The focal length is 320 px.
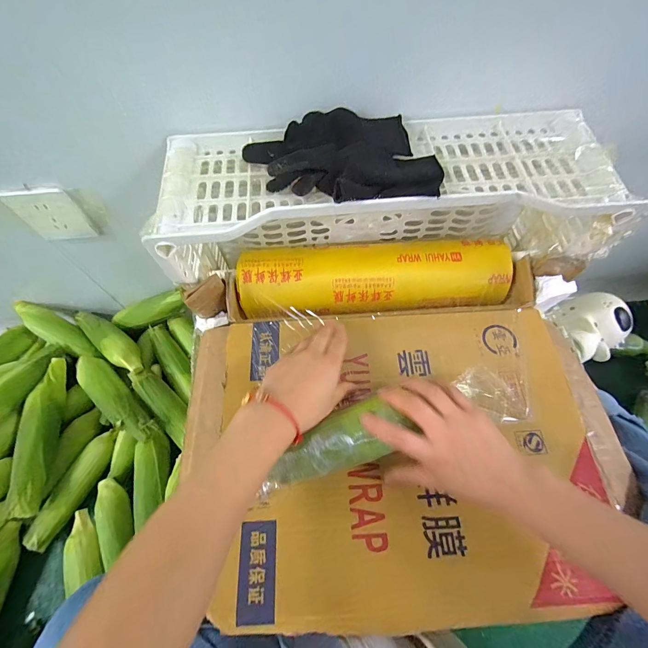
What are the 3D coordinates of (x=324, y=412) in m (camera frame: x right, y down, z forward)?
(0.001, 0.090, 0.328)

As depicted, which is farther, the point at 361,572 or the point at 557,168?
the point at 557,168

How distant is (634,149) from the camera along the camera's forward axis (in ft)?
4.38

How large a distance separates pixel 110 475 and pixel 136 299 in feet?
1.17

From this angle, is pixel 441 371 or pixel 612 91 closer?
pixel 441 371

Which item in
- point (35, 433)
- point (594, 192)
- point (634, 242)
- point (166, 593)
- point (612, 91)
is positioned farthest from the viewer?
point (612, 91)

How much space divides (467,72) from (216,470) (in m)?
0.82

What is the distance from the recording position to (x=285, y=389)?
30.1 cm

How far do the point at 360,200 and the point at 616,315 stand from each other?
23.73 inches

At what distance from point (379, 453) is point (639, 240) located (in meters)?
0.93

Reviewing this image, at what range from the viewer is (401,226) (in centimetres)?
52.5

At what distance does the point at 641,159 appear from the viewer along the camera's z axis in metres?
1.32

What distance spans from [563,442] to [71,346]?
86.1 cm

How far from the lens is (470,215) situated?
1.674ft

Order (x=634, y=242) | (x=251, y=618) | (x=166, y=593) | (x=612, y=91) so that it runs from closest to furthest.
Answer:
1. (x=166, y=593)
2. (x=251, y=618)
3. (x=634, y=242)
4. (x=612, y=91)

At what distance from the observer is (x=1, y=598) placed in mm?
534

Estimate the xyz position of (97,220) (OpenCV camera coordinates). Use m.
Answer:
(-0.359, -0.164, 0.513)

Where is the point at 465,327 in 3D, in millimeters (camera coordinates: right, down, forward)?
(191, 5, 439)

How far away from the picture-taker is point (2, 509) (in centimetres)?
52.0

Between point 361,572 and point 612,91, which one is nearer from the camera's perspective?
point 361,572

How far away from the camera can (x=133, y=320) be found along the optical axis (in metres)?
0.72

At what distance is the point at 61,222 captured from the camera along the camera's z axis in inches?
19.72

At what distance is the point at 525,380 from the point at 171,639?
419 millimetres
